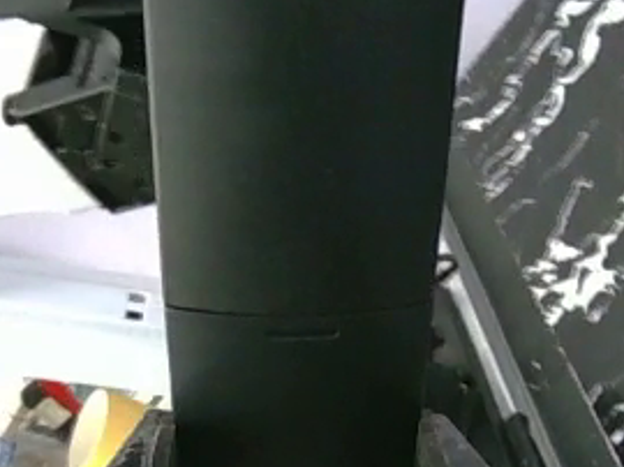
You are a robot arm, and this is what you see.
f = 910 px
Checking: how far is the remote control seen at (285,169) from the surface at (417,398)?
4.3 centimetres
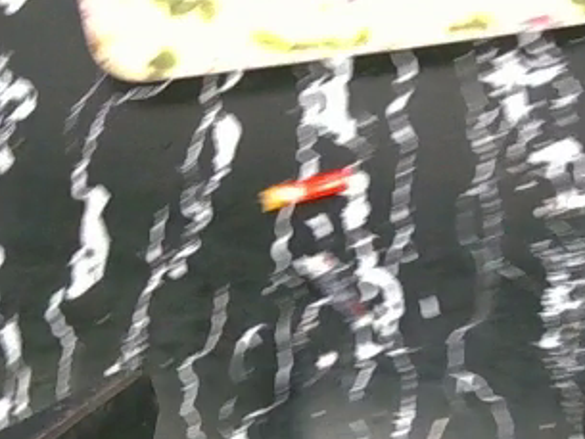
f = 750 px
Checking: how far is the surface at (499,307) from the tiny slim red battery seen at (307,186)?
11.7 centimetres
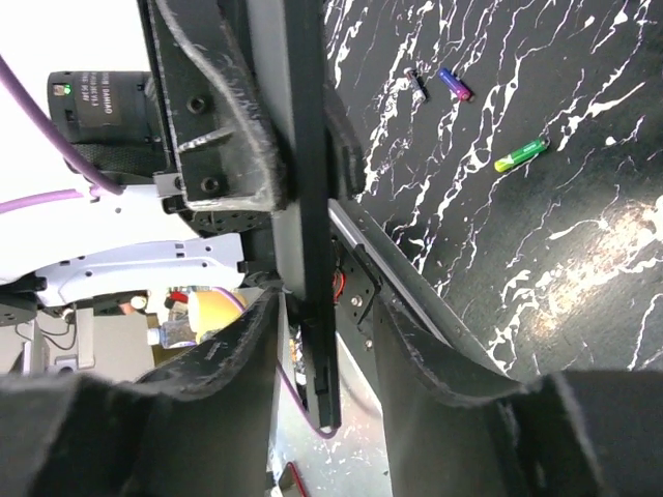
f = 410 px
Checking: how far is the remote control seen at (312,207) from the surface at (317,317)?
3.4 centimetres
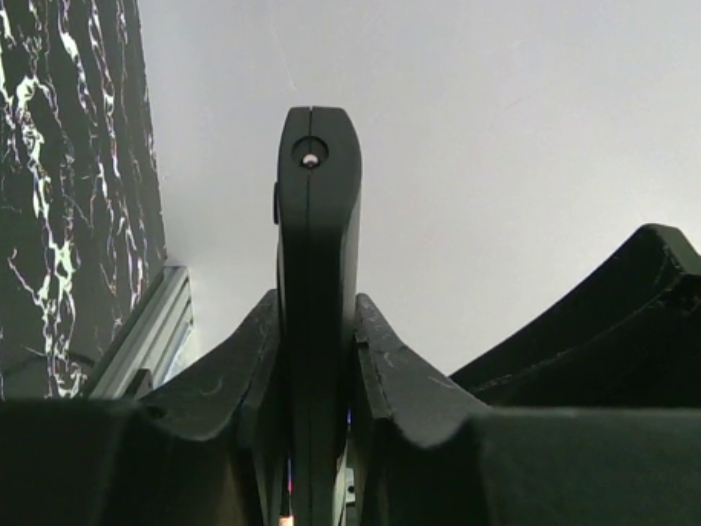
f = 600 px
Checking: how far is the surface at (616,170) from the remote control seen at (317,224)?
71.5 centimetres
